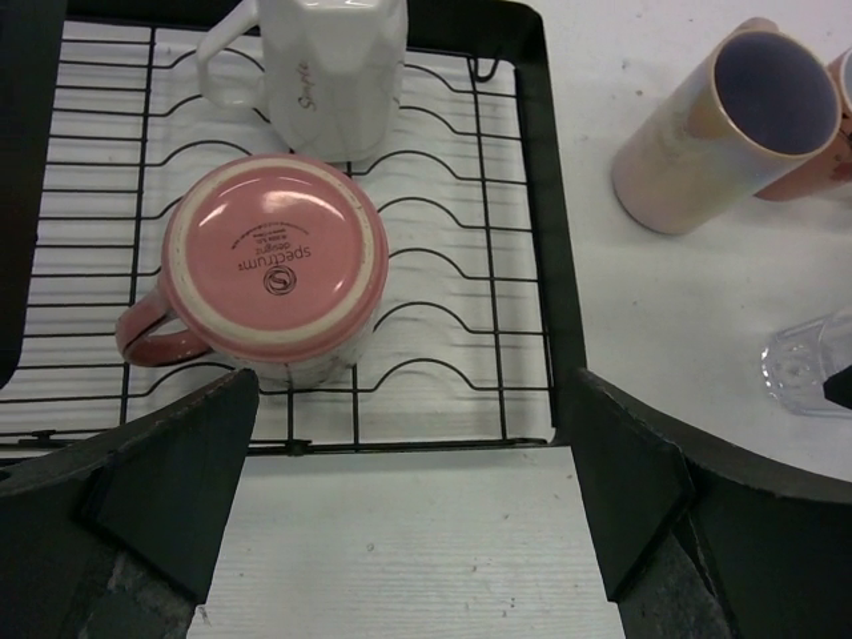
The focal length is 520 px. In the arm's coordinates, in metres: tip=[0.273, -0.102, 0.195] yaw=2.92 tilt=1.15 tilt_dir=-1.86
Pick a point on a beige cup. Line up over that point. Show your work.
Beige cup: pixel (712, 112)
Going straight down, the gripper lands at: (373, 445)
Gap right in the picture ≈ 0.176 m
Gap up in the picture ≈ 0.179 m
Picture right, in the arm's axes = (cos(yaw), sin(yaw)) = (cos(2.92), sin(2.92)) = (-0.976, 0.220)
Picture up, in the arm's axes = (-sin(yaw), cos(yaw)) = (-0.220, -0.976)
Move = gap right × picture right + gap up × picture up = 0.176 × (-0.976, 0.220) + 0.179 × (-0.220, -0.976) = (-0.211, -0.136) m
Target = tip + move = (0.273, -0.102) + (-0.211, -0.136) = (0.062, -0.238) m
Length of the move = √((-0.211)² + (-0.136)²) = 0.251 m
Lined up already (within 0.02 m)? 0.251 ≥ 0.02, so no
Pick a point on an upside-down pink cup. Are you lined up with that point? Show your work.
Upside-down pink cup: pixel (273, 260)
Going straight down, the gripper lands at: (373, 445)
Gap right in the picture ≈ -0.047 m
Gap up in the picture ≈ 0.060 m
Picture right, in the arm's axes = (cos(yaw), sin(yaw)) = (cos(2.92), sin(2.92)) = (-0.976, 0.220)
Picture up, in the arm's axes = (-sin(yaw), cos(yaw)) = (-0.220, -0.976)
Move = gap right × picture right + gap up × picture up = -0.047 × (-0.976, 0.220) + 0.060 × (-0.220, -0.976) = (0.033, -0.069) m
Target = tip + move = (0.273, -0.102) + (0.033, -0.069) = (0.306, -0.171) m
Length of the move = √(0.033² + (-0.069)²) = 0.076 m
Lined up (within 0.02 m)? 0.076 ≥ 0.02, so no
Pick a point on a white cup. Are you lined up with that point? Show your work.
White cup: pixel (334, 68)
Going straight down, the gripper lands at: (373, 445)
Gap right in the picture ≈ -0.031 m
Gap up in the picture ≈ 0.175 m
Picture right, in the arm's axes = (cos(yaw), sin(yaw)) = (cos(2.92), sin(2.92)) = (-0.976, 0.220)
Picture up, in the arm's axes = (-sin(yaw), cos(yaw)) = (-0.220, -0.976)
Move = gap right × picture right + gap up × picture up = -0.031 × (-0.976, 0.220) + 0.175 × (-0.220, -0.976) = (-0.008, -0.178) m
Target = tip + move = (0.273, -0.102) + (-0.008, -0.178) = (0.265, -0.280) m
Length of the move = √((-0.008)² + (-0.178)²) = 0.178 m
Lined up (within 0.02 m)? 0.178 ≥ 0.02, so no
